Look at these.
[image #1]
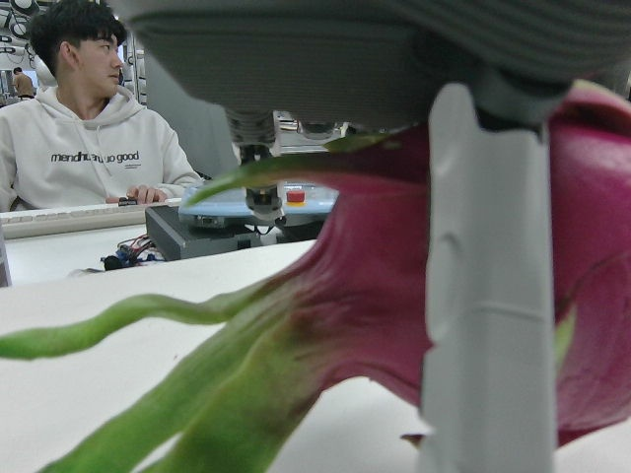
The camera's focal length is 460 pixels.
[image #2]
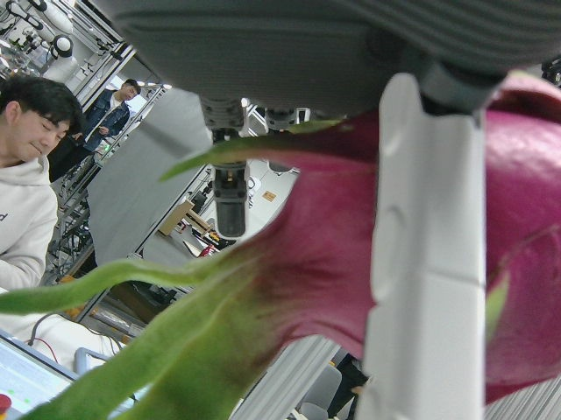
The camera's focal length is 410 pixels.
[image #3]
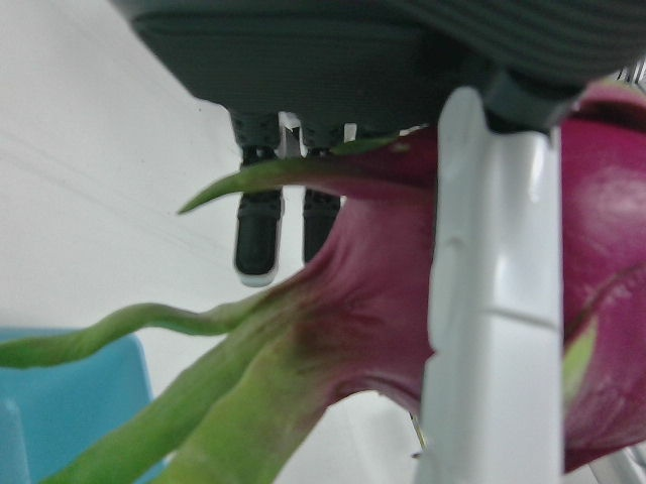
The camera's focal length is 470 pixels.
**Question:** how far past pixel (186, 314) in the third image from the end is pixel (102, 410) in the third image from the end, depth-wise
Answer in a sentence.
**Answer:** Measured from the camera, pixel (102, 410) in the third image from the end sits behind pixel (186, 314) in the third image from the end by 9.7cm.

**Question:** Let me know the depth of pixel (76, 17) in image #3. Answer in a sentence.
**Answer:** The distance from the camera to pixel (76, 17) in image #3 is 59.9cm.

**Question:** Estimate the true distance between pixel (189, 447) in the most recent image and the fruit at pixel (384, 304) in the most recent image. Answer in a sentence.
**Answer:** The distance separating pixel (189, 447) in the most recent image and the fruit at pixel (384, 304) in the most recent image is roughly 5.6cm.

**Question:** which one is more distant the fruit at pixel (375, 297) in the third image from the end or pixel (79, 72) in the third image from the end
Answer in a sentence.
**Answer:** Of the fruit at pixel (375, 297) in the third image from the end and pixel (79, 72) in the third image from the end, the one sitting further away is pixel (79, 72) in the third image from the end.

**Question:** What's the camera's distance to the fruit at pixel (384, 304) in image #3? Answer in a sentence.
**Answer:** As far as I can tell, the fruit at pixel (384, 304) in image #3 is 10.7cm from the camera.

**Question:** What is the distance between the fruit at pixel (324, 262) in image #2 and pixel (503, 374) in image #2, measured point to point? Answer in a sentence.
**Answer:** Pixel (503, 374) in image #2 lies at a distance from the fruit at pixel (324, 262) in image #2 of about 5.0cm.

